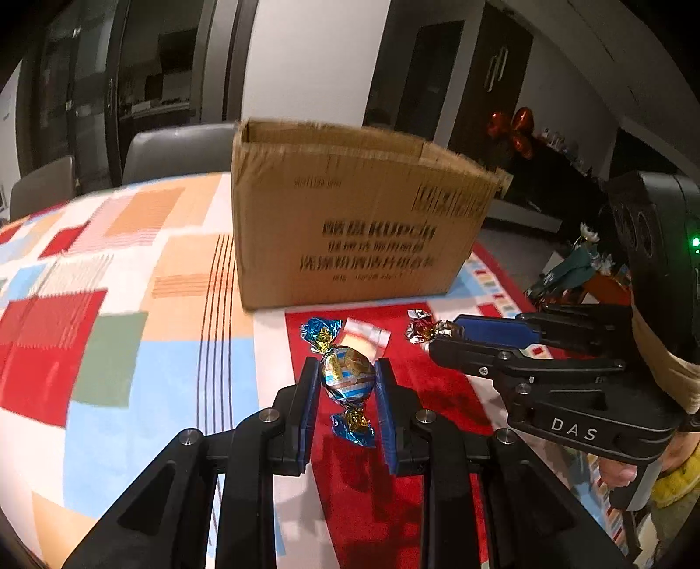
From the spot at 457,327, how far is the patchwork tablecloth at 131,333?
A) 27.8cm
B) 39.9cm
A)
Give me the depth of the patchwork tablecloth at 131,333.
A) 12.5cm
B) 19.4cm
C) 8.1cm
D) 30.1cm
B)
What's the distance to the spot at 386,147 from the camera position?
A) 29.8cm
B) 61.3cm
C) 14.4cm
A)
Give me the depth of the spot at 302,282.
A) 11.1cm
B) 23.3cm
B)
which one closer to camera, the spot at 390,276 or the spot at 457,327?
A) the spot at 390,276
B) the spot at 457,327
B)
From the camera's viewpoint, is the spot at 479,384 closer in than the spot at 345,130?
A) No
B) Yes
B)
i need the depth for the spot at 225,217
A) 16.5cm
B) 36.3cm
B)
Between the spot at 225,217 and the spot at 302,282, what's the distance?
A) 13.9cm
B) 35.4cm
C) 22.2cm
C)
